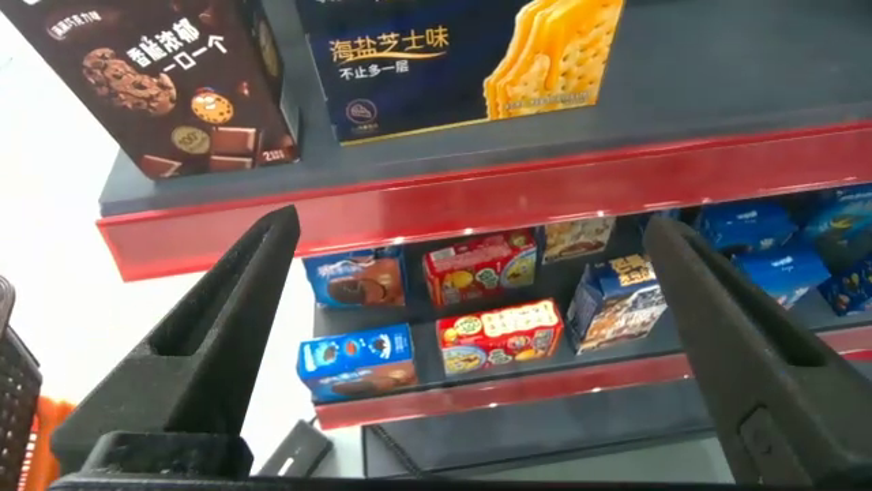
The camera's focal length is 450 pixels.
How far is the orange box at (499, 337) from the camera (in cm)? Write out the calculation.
True size ≈ 14.2 cm
Opposite edges: (442, 348), (563, 325)
Apparent size = √((563 − 442)² + (348 − 325)²) = 123 px
Distance = focal length × true size / apparent size = 450 × 14.2 / 123 = 52.0 cm
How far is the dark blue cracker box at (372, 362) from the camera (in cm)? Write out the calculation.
True size ≈ 12.8 cm
Opposite edges: (299, 375), (413, 355)
Apparent size = √((413 − 299)² + (375 − 355)²) = 116 px
Distance = focal length × true size / apparent size = 450 × 12.8 / 116 = 49.7 cm
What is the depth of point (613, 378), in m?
0.574
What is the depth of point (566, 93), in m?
0.249
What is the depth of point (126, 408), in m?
0.068
